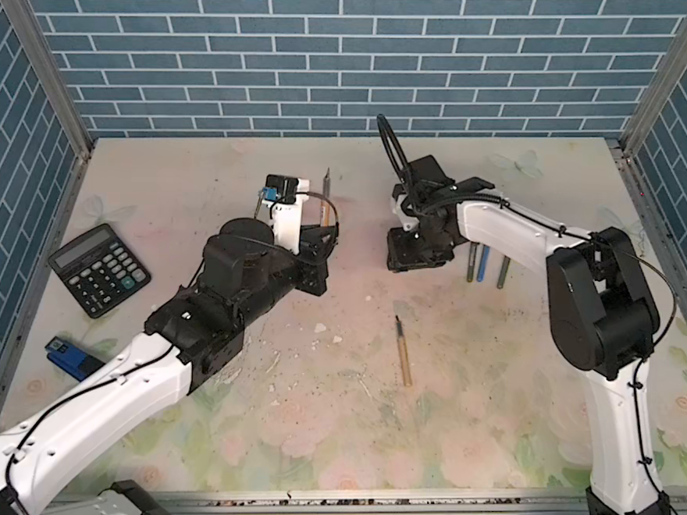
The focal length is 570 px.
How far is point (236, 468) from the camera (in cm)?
82.2
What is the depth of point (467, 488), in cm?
81.3
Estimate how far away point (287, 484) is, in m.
0.811
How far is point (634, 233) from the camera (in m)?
1.101
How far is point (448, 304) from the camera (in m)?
0.994
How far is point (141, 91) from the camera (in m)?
1.172
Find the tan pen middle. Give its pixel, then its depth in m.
(400, 336), 0.950 m
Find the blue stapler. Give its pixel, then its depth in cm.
(61, 353), 90.0 cm
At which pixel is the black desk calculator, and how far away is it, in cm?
(97, 268), 100.7 cm
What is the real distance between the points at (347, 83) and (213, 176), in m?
0.333
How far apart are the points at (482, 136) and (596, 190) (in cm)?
25.8
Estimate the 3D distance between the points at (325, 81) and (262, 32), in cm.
16.0
